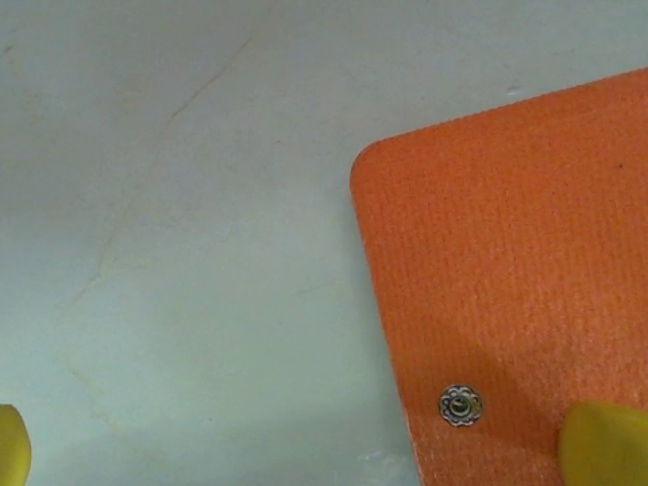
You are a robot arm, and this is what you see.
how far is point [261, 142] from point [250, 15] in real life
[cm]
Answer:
2.6 cm
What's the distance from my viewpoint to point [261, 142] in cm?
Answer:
11.2 cm
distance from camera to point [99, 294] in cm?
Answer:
12.2 cm
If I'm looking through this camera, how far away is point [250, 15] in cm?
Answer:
10.9 cm
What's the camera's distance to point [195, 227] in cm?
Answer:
11.7 cm
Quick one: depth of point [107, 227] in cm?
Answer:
12.0 cm
